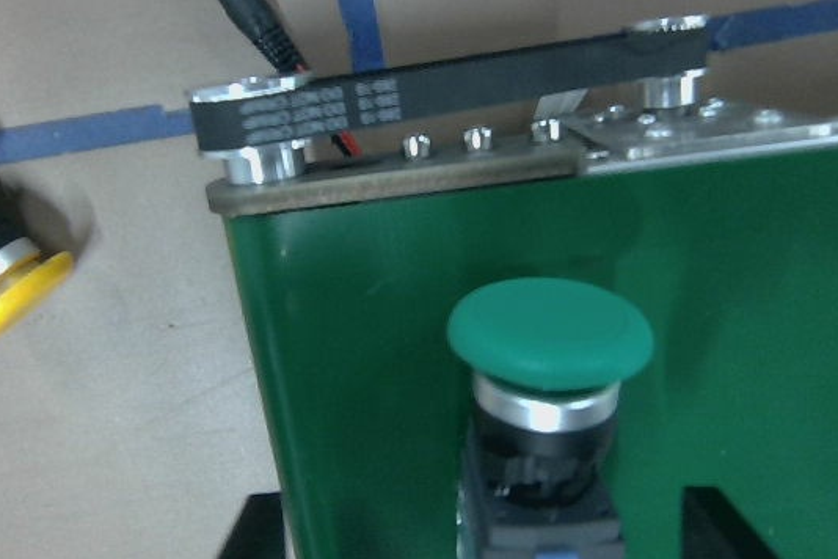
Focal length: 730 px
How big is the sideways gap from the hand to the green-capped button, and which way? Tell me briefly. Approximately 1.1cm to the right.
